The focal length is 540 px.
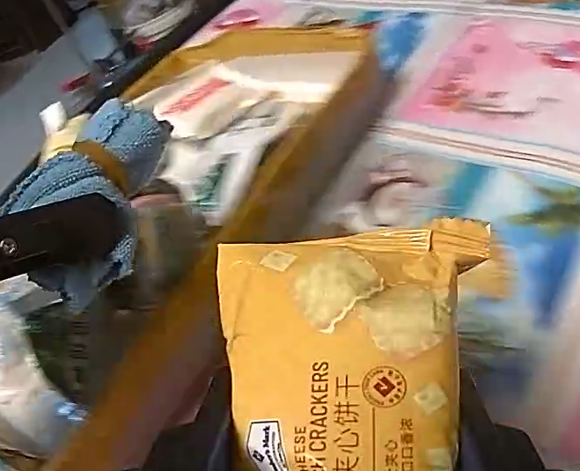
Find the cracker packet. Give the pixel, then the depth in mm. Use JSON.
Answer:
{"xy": [340, 384], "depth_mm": 98}

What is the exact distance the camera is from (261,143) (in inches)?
10.55

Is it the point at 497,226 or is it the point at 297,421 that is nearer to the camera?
the point at 297,421

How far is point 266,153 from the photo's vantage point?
26.7 cm

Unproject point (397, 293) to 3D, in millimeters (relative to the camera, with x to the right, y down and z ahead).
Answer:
(21, 12, 107)

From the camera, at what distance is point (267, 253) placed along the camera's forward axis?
0.119 metres

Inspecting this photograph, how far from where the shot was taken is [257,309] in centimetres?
11.1

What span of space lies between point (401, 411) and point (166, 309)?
129 millimetres

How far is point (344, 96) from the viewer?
0.915 feet

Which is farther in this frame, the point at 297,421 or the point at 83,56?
the point at 83,56

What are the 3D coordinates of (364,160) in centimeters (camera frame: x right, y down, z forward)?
(4.0, -4.1, 29.3)

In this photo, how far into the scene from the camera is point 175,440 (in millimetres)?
93

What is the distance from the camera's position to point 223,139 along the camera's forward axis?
293 mm

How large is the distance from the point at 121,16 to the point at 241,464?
8.068ft

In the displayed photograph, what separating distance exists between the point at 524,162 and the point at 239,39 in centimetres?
21.5

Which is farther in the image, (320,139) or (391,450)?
(320,139)

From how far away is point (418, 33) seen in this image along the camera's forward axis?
361mm

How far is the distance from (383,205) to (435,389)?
0.583 feet
